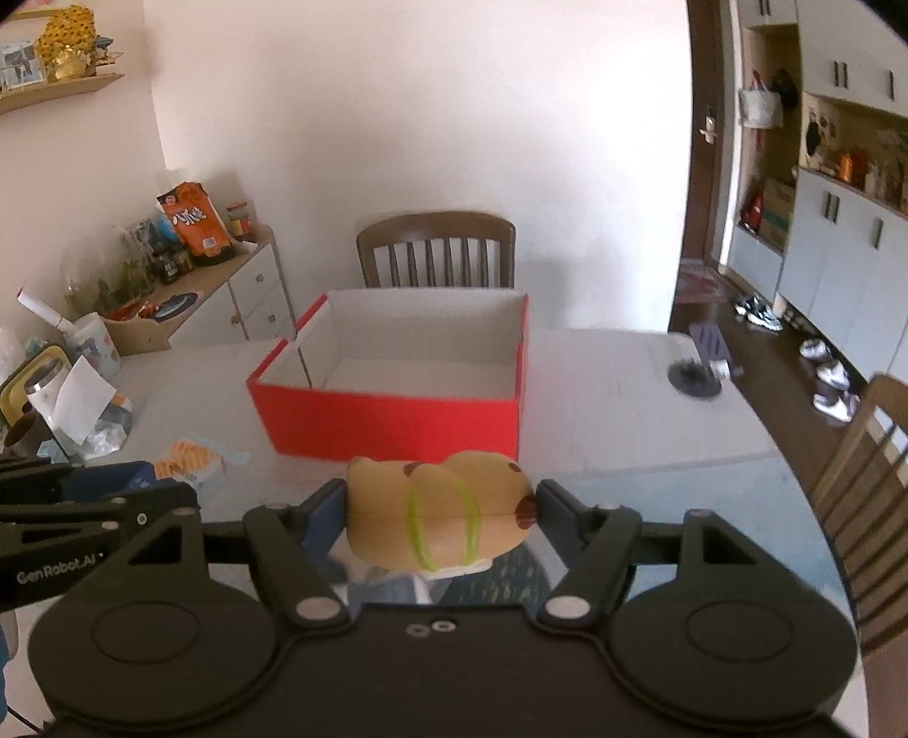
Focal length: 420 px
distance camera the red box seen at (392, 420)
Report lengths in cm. Close to 38.9 centimeters.
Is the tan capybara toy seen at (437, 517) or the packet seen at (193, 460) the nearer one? The tan capybara toy, I think.
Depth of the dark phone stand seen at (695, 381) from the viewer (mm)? That's 509 millimeters.
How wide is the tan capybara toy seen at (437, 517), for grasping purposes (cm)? roughly 3.5 centimeters
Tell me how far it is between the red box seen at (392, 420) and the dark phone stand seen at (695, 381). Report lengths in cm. They're about 41.3 centimeters apart.
